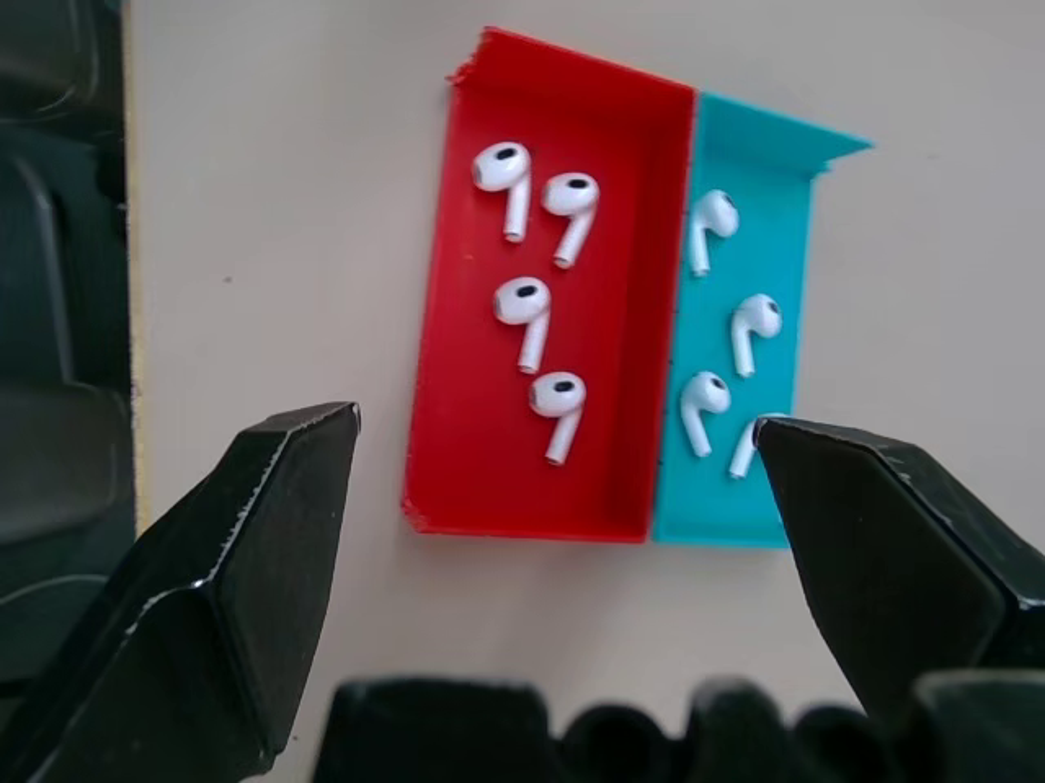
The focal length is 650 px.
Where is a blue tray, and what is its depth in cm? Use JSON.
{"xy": [760, 155], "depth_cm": 24.4}
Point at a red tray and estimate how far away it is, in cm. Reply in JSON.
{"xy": [600, 118], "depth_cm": 22.4}
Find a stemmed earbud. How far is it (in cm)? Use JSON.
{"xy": [524, 297], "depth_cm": 20.9}
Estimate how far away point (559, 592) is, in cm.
22.7
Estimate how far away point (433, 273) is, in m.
0.21
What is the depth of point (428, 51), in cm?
21.4
